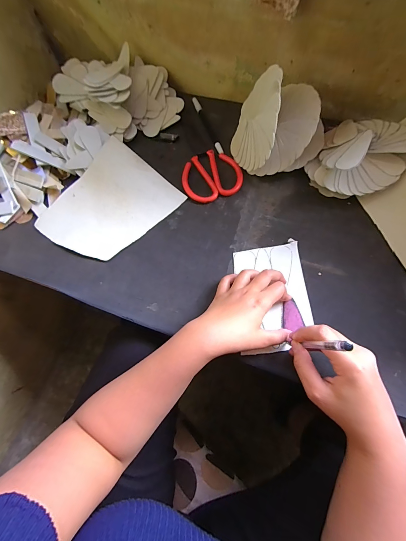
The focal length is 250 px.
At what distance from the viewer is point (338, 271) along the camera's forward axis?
0.371 meters

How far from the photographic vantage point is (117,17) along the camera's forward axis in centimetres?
43.2

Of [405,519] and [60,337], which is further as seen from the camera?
[60,337]

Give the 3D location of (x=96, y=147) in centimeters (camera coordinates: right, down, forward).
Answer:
(-18.4, -21.4, 44.2)

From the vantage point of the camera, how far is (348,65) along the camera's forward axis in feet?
1.264

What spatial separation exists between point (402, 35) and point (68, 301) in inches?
34.60

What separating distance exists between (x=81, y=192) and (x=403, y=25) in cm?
51.2

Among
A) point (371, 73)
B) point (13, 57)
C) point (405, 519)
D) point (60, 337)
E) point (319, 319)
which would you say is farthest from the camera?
point (60, 337)

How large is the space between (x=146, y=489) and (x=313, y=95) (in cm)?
60.4

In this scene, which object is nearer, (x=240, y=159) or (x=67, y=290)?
(x=67, y=290)

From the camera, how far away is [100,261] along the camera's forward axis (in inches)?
15.07

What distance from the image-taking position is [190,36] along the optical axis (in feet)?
1.384

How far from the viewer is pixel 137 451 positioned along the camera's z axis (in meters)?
0.323

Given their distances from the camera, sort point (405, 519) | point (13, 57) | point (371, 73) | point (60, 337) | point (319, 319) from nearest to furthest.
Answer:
point (405, 519)
point (319, 319)
point (371, 73)
point (13, 57)
point (60, 337)

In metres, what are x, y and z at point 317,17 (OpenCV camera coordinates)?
(0.156, -0.345, 0.348)

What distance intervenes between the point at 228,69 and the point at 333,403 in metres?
0.523

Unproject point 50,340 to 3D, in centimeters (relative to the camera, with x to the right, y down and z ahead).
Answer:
(-44.9, 20.6, 75.0)

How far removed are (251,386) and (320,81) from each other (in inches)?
28.59

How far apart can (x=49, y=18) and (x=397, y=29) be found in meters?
0.576

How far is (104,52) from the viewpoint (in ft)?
1.607

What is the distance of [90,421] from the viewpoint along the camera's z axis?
29.5 centimetres

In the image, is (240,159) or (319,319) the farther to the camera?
(240,159)

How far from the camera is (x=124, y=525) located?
0.763ft
